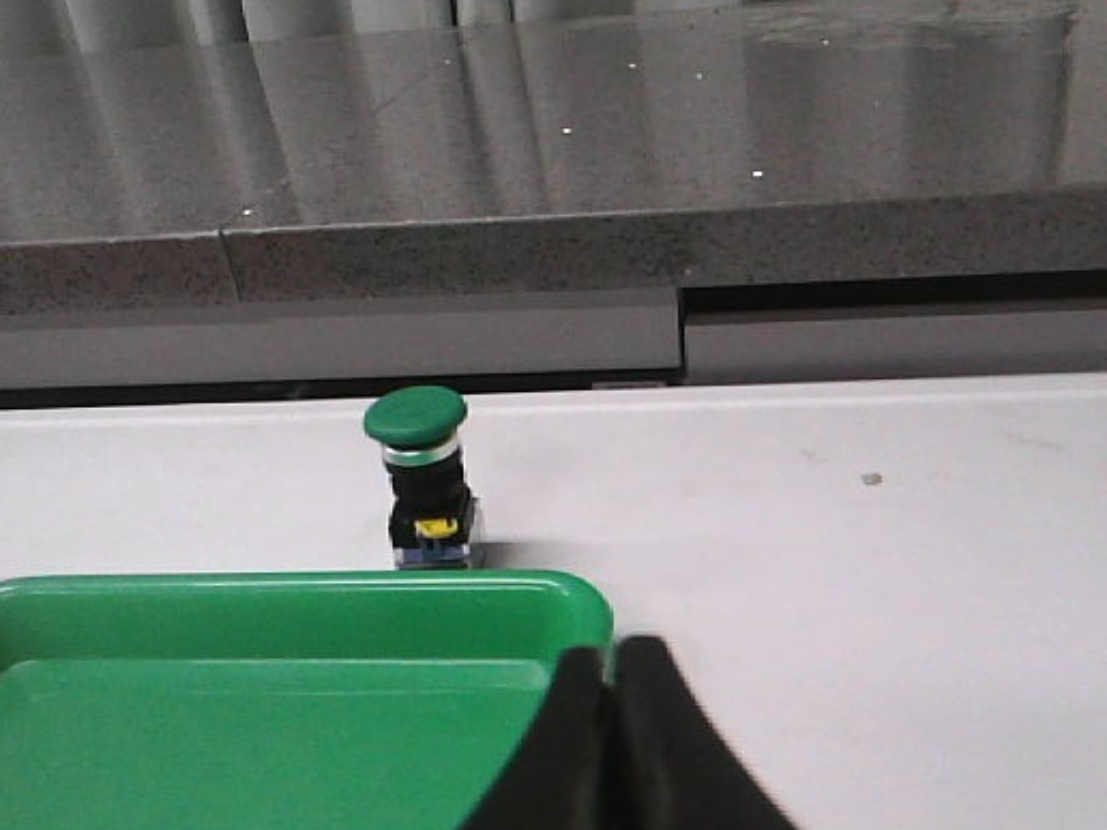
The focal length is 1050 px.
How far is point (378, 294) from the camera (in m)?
0.537
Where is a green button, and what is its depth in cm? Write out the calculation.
Pixel: (417, 417)
Endpoints: (365, 418), (464, 418)
Size in pixels = 464 − 365 = 99 px
Real size ≈ 3.6 cm
Depth = focal length × real size ÷ size in pixels = 1050 × 3.6 ÷ 99 = 38.2 cm
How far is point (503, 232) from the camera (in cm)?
51.3
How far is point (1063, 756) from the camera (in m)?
0.324
